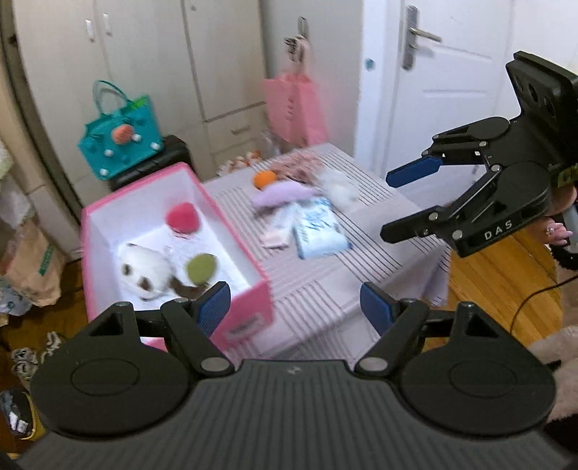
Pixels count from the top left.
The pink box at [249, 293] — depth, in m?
0.260
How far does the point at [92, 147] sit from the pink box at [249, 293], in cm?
88.0
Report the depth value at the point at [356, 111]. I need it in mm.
775
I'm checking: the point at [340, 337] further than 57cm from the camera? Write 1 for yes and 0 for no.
0
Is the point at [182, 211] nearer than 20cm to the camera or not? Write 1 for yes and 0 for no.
0
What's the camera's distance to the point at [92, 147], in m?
0.731
